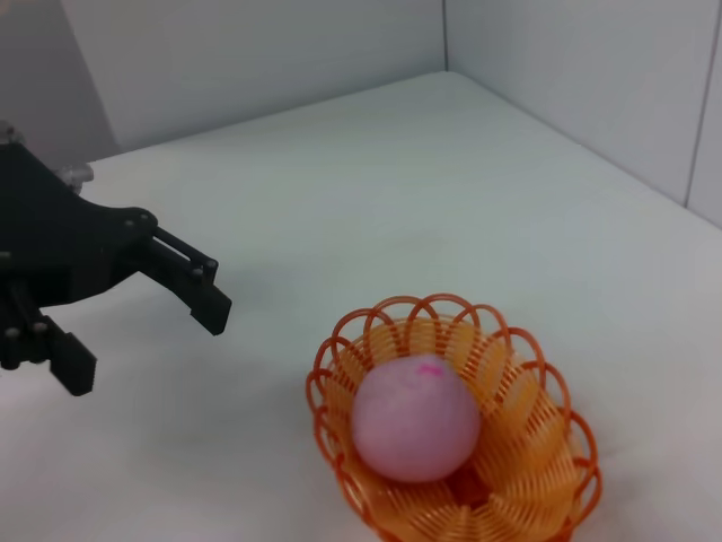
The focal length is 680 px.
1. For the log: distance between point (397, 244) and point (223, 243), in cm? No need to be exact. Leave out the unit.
15
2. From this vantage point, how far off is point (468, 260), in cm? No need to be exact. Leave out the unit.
51
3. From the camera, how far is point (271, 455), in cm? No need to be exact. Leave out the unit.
38
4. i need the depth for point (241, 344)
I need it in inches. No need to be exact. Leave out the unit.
18
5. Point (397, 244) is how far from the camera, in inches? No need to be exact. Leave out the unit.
21
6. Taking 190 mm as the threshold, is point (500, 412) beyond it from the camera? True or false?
True.
